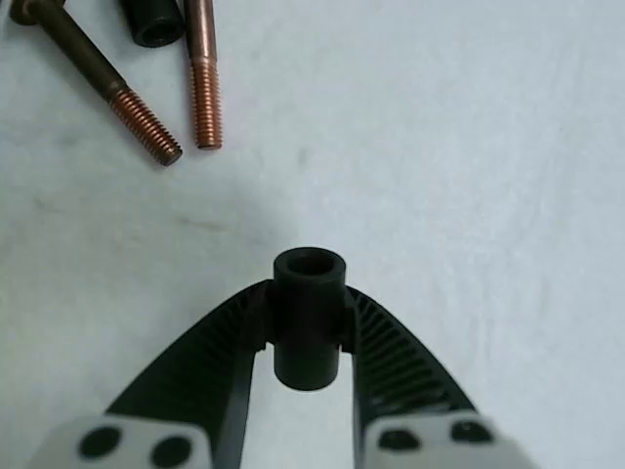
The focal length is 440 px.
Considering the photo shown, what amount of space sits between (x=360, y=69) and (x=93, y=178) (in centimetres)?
10.3

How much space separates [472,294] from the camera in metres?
0.165

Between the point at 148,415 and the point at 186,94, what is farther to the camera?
the point at 186,94

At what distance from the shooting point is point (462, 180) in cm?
16.6

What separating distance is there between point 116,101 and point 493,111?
13.5cm

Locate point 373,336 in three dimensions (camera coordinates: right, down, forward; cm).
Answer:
(1.3, 2.5, 10.8)

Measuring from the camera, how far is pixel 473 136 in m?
0.167

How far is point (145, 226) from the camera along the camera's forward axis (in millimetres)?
154

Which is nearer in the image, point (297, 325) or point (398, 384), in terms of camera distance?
point (398, 384)

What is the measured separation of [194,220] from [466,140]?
10.4 centimetres

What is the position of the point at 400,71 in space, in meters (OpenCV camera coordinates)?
(0.030, -0.061, 0.165)

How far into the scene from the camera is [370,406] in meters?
0.084

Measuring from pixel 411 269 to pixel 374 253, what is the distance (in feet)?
0.049

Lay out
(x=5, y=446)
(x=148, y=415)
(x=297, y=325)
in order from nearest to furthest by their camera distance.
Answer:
(x=148, y=415) → (x=297, y=325) → (x=5, y=446)

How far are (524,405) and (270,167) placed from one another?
5.09 inches

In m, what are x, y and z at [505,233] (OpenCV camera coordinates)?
(0.069, -0.001, 0.166)

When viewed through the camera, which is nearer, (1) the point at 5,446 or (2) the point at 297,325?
(2) the point at 297,325

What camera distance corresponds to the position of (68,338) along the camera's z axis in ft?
0.494

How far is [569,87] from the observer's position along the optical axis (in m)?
0.171

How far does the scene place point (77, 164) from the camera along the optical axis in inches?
6.01

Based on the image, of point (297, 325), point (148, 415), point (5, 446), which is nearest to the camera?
point (148, 415)

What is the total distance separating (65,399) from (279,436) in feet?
0.243

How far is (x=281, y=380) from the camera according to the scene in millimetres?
132
